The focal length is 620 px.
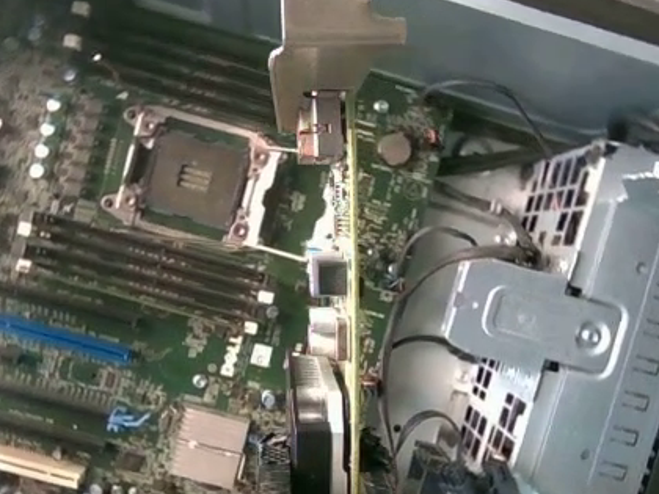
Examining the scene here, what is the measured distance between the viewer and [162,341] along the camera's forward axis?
377 millimetres

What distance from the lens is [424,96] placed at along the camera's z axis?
1.261ft

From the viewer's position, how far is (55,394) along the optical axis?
1.219ft

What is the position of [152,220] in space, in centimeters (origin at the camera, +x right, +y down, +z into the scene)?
(-10.9, -1.6, 37.5)

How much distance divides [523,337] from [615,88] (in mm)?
126

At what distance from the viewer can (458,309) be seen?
312 mm

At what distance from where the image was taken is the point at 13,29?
36.9 centimetres

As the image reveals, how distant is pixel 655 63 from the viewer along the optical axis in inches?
9.90

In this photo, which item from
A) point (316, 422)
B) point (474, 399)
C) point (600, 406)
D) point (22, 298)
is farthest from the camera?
point (474, 399)

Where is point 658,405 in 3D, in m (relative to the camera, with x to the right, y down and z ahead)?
(0.168, 0.081, 0.319)

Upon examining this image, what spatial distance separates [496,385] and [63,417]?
26.7 centimetres

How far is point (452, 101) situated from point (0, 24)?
0.28 metres

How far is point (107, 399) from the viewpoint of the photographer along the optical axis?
37.5 centimetres

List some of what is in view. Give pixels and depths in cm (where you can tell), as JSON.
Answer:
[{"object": "motherboard", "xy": [76, 287], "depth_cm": 37.1}, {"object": "gpu", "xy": [333, 352]}]

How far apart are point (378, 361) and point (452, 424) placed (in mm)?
59

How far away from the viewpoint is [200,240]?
377mm

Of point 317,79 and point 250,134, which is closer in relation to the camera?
point 317,79

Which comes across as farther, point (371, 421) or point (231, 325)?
point (371, 421)
